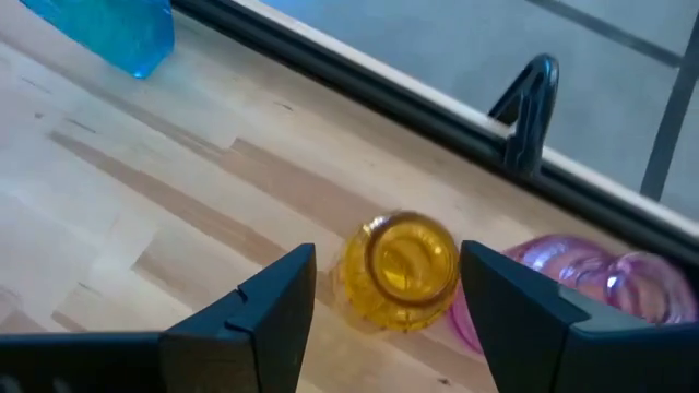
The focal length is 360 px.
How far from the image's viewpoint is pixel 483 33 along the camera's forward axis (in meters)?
1.461

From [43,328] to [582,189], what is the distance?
36.1 cm

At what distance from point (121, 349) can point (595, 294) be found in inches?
5.74

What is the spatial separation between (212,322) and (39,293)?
0.241 meters

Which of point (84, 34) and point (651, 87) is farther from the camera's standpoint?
point (651, 87)

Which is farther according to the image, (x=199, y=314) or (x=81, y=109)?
(x=81, y=109)

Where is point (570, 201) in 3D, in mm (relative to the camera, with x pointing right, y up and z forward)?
(151, -3, 250)

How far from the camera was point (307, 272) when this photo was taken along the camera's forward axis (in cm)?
8.9

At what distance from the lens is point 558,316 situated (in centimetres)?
6.3

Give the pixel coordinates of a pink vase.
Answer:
[584,286]

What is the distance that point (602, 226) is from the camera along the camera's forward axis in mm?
256

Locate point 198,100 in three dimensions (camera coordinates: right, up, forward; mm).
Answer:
(-121, 74, 272)

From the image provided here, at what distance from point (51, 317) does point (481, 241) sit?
28.1 cm

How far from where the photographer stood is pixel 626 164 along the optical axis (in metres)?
1.323

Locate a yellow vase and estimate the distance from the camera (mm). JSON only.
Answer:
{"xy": [403, 262], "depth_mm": 145}

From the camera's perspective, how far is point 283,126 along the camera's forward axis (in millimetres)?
270

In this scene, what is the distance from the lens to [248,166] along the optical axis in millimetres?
258

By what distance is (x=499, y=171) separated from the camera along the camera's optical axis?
10.38 inches

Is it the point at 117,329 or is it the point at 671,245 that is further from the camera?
the point at 671,245
